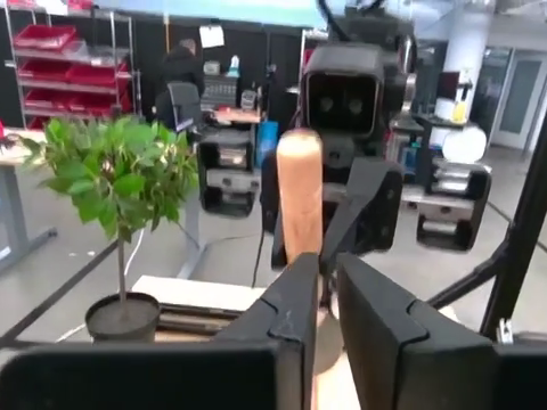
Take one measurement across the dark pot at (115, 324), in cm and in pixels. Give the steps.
Physical size ≈ 12.3 cm
Opposite edges: (86, 316), (158, 318)
Apparent size = √((158 − 86)² + (318 − 316)²) = 72 px
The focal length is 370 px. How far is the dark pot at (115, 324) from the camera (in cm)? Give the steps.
Distance = focal length × physical size / apparent size = 370 × 12.3 / 72 = 63.2 cm
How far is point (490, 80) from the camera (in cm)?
515.8
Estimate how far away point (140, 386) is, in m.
0.036
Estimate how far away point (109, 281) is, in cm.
232.0
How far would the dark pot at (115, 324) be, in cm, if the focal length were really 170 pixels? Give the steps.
Distance = focal length × physical size / apparent size = 170 × 12.3 / 72 = 29.0 cm
